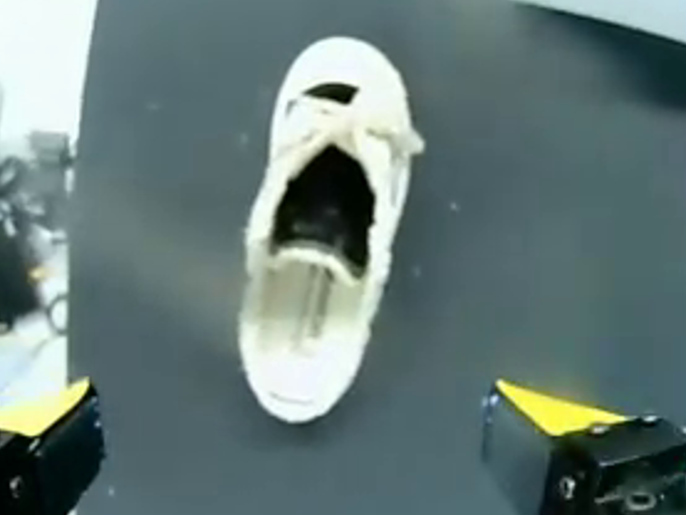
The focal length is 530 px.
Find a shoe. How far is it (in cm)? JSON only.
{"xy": [343, 142], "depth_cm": 31.6}
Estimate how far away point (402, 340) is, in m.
0.373
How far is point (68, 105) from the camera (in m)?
1.076
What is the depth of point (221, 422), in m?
0.362
